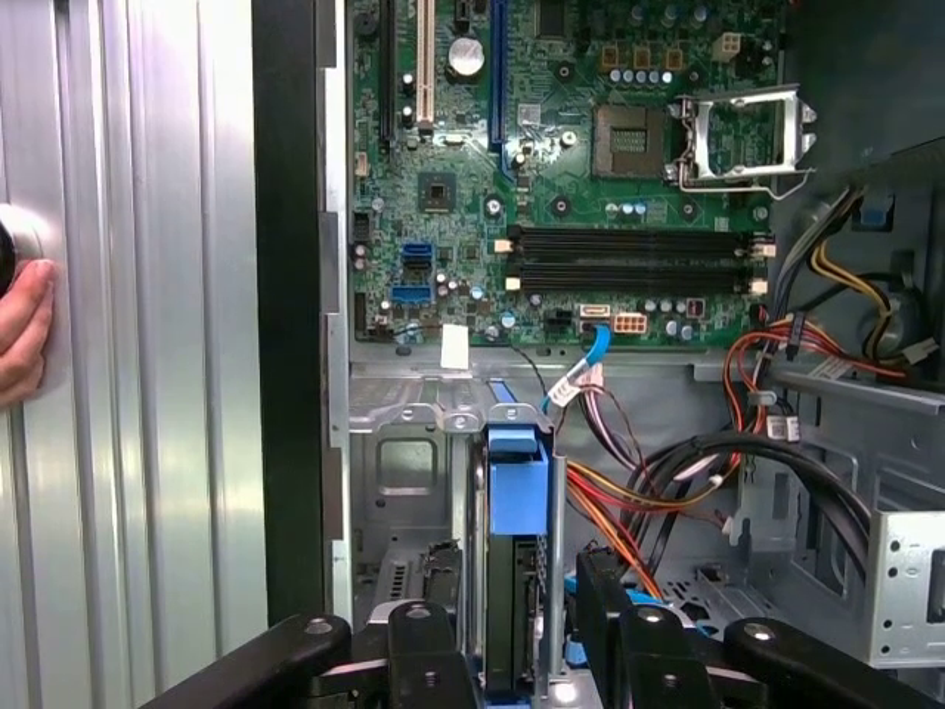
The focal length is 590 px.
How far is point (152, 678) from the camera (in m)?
0.366
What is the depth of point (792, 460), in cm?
27.7
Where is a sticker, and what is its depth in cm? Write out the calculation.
Pixel: (454, 355)
Opposite edges: (454, 325), (454, 368)
Span in pixels = 368 − 325 = 43 px
Actual span ≈ 2.2 cm
Distance = focal length × actual span ÷ span in pixels = 590 × 2.2 ÷ 43 = 30.2 cm
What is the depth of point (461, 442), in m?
0.208
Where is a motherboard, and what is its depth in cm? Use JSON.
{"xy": [526, 214], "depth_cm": 33.3}
